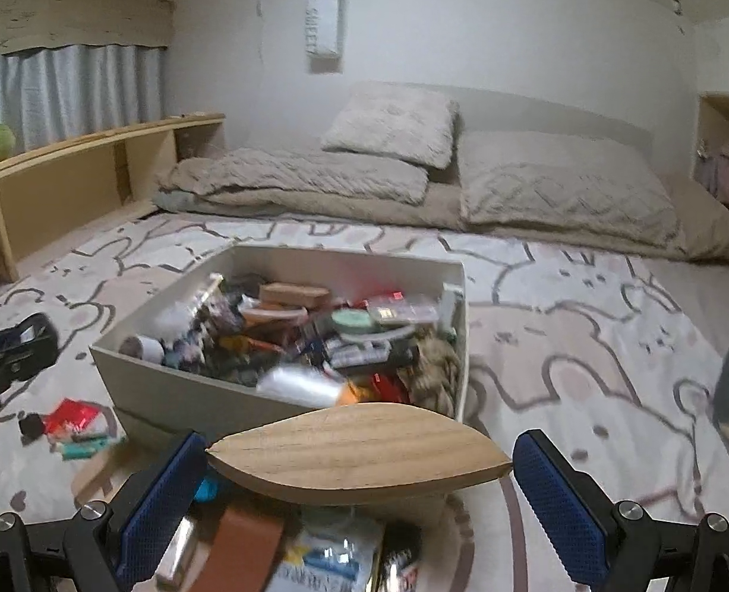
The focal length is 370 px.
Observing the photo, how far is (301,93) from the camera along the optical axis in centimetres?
123.7

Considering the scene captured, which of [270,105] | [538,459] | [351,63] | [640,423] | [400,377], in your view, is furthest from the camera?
[270,105]

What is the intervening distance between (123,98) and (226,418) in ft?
4.856

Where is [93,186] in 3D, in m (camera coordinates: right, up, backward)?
(-0.946, 0.411, -0.992)

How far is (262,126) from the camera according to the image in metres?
1.326

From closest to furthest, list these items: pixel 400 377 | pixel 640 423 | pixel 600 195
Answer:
pixel 400 377, pixel 640 423, pixel 600 195

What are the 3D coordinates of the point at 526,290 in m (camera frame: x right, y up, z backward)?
(0.285, 0.013, -0.603)

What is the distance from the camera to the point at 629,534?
50 millimetres

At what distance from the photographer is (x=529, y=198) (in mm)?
854

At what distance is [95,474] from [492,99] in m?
1.409

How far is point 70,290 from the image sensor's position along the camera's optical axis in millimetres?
573

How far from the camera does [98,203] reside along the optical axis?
102.9cm

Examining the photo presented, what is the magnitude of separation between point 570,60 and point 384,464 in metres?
1.456

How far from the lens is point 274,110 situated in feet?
4.228

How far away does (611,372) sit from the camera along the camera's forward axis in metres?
0.391

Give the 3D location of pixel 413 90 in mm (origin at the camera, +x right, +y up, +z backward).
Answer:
(160, 686, -1075)

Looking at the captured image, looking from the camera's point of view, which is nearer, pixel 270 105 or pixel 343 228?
pixel 343 228

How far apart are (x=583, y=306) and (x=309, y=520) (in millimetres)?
542

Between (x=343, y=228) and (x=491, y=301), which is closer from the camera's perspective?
(x=491, y=301)

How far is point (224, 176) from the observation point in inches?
38.33

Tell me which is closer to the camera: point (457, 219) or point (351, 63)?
point (457, 219)

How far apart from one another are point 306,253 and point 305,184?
0.575 metres

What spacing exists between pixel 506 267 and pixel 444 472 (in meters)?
0.652
